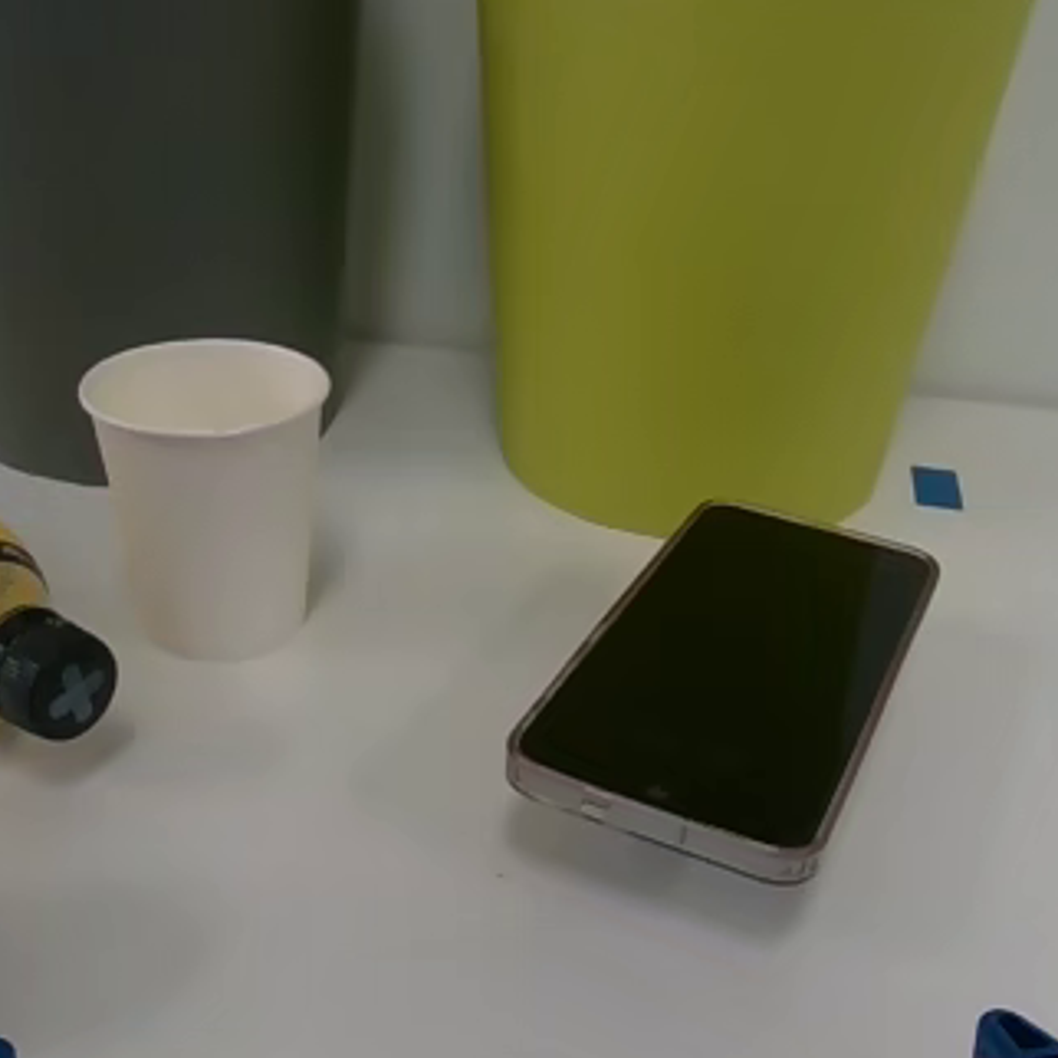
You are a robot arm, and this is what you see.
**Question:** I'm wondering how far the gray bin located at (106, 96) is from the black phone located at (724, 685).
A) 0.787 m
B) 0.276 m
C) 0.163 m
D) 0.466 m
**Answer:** B)

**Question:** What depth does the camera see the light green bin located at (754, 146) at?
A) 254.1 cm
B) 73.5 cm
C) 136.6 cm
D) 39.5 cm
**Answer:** D)

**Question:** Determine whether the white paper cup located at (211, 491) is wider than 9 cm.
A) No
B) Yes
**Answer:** A)

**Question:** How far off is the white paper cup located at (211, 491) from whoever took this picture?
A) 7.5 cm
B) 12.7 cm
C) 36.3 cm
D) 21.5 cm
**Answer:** C)

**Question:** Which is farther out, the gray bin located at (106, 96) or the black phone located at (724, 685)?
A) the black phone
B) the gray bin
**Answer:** B)

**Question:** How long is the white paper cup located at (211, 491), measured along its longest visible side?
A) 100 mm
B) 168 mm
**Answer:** A)

